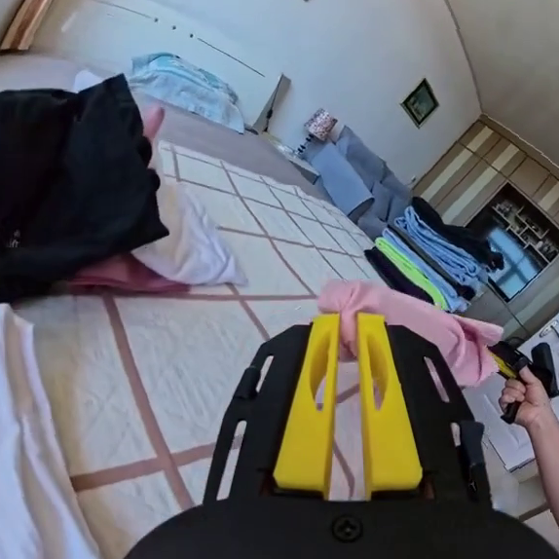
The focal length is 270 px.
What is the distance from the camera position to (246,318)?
0.35 metres

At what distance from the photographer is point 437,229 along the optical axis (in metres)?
0.76

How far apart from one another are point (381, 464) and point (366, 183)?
286.9 cm

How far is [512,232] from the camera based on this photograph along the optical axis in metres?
2.75

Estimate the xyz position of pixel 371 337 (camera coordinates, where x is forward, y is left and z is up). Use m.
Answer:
(0.102, -0.036, -0.023)

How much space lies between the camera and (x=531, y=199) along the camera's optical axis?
246.7 centimetres

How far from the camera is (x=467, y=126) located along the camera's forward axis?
2980 millimetres

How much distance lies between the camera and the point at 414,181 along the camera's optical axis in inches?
138.44

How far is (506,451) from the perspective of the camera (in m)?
1.36

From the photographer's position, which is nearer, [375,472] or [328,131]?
[375,472]

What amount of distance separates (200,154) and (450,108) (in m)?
3.43

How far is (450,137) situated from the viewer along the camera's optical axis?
121.15 inches

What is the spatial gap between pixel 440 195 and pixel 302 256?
3693mm

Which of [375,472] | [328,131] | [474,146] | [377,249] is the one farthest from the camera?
[474,146]

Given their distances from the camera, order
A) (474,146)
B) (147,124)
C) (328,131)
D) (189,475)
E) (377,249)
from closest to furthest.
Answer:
(189,475) → (147,124) → (377,249) → (328,131) → (474,146)

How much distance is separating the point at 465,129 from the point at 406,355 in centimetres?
447.5

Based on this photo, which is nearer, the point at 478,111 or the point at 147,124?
the point at 147,124

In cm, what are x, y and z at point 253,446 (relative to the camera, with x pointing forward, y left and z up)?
(6.5, 0.9, -4.4)

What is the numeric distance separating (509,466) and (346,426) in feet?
7.81

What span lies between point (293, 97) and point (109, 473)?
7.997ft

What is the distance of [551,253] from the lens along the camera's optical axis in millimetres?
2328

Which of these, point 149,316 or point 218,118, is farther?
point 218,118

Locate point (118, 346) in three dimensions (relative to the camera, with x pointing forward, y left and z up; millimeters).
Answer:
(223, 148, -54)
